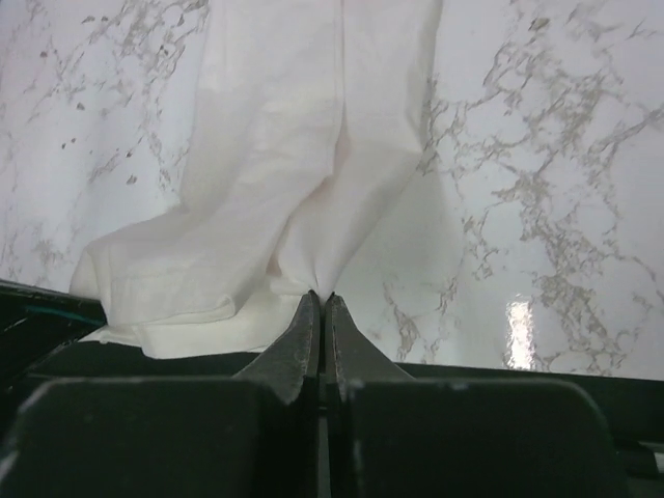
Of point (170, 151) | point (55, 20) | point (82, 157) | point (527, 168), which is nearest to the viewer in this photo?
point (527, 168)

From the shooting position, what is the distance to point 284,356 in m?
0.091

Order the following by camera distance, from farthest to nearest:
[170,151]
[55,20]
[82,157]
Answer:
[55,20], [82,157], [170,151]

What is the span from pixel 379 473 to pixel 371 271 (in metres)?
0.253

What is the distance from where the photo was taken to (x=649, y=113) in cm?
24.4

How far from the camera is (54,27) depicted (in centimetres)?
41.1

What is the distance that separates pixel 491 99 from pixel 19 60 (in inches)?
18.42

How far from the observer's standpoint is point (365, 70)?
0.295 meters

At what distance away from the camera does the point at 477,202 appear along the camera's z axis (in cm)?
26.7

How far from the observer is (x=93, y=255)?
22.5 centimetres

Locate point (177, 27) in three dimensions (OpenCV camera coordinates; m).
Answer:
(-0.137, -0.201, 0.362)

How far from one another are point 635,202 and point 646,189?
0.033ft

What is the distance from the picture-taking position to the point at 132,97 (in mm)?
367

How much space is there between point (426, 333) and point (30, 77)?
1.512 ft

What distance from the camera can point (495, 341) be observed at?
0.830 ft

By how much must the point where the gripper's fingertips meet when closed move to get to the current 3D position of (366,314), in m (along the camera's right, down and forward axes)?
(0.027, 0.024, 0.130)

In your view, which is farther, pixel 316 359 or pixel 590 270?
pixel 590 270

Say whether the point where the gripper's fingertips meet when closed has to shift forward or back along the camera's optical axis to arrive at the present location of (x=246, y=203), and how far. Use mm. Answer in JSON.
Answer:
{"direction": "forward", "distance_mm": 112}

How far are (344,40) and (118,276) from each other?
0.754 ft

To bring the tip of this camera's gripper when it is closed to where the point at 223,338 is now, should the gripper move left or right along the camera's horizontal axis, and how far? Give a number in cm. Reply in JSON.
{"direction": "left", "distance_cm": 4.4}

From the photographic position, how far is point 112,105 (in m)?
0.373

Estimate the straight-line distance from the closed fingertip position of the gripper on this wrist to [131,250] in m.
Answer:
0.122

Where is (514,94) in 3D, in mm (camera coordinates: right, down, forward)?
(123, -104, 269)

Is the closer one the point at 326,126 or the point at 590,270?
the point at 590,270

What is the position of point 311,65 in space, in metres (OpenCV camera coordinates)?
(-0.014, -0.140, 0.306)

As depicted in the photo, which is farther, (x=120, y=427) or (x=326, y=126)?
(x=326, y=126)

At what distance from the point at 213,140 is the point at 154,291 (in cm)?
17.3
